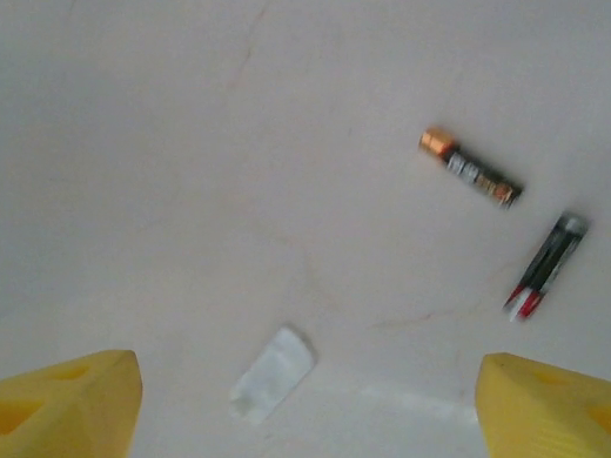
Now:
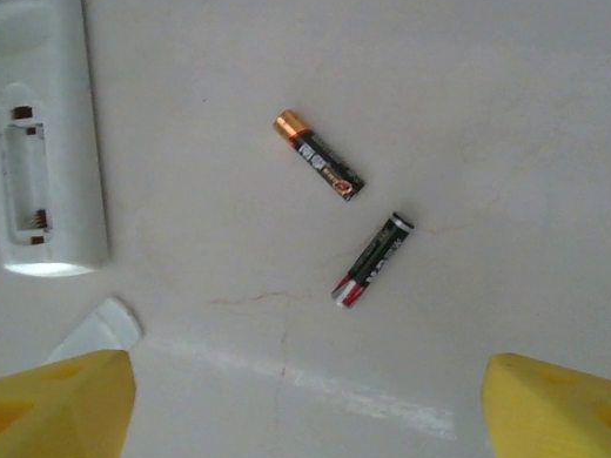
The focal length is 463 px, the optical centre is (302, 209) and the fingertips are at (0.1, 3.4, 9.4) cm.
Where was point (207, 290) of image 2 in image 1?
[373, 314]
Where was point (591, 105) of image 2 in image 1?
out of view
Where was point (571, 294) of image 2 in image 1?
out of view
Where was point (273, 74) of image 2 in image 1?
[410, 95]
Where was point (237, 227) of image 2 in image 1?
[396, 248]
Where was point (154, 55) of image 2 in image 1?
[300, 100]
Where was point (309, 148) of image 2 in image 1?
[458, 160]
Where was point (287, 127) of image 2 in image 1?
[432, 144]
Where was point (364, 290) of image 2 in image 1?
[542, 298]
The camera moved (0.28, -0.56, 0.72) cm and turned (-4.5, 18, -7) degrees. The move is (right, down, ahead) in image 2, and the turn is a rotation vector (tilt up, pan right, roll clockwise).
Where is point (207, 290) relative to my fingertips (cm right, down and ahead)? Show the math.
Match in image 1: (373, 314)
Lens distortion: small
Corrected for the turn = (373, 314) rotated by (4.5, -18, 7) degrees = (216, 275)
Shift in y = 275 - 290 = -15 px
Pixels from centre = 275 - 209 = 66 px
Depth = (focal length * move down - pixels from centre * move ahead) / shift = (463 * (-0.56) - 66 * 0.72) / (-15) = (-259.28 - 47.52) / (-15) = -306.8 / (-15) = 20.5 cm
Right of the camera = (x - centre x) * depth / focal length = (207 - 302) * 20.5 / 463 = -4.2 cm
Down from the camera = (y - centre y) * depth / focal length = (290 - 209) * 20.5 / 463 = 3.6 cm
From the fingertips = (right, down, depth) - fingertips = (-4.2, 3.6, 20.5) - (0.1, 3.4, 9.4) = (-4.3, 0.2, 11.1) cm
If I closed now, would that point be between the fingertips? no
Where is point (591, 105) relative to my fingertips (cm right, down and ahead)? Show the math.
Match in image 1: out of view, so can't triangulate
Depth ~ 16.1 cm
Right of the camera ~ 10.2 cm
Down from the camera ~ -3.7 cm
From the fingertips = (right, down, depth) - fingertips = (10.2, -3.7, 16.1) - (0.1, 3.4, 9.4) = (10.1, -7.1, 6.7) cm
If I closed now, would that point be between the fingertips? no
